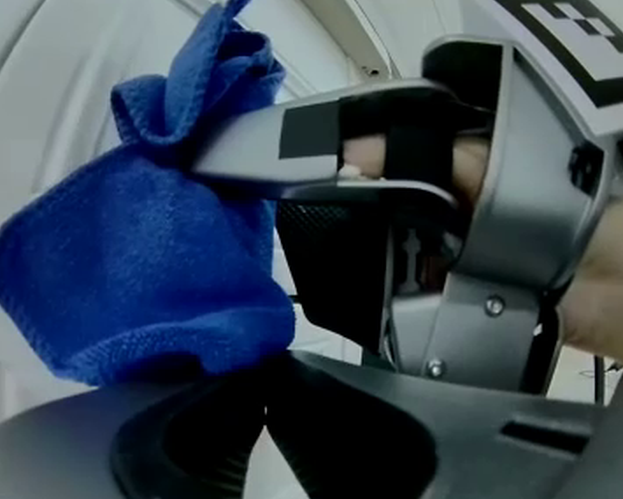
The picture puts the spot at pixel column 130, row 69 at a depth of 94 mm.
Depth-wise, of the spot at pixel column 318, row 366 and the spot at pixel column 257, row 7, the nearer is the spot at pixel column 318, row 366.
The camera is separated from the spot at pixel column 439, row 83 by 84 mm.
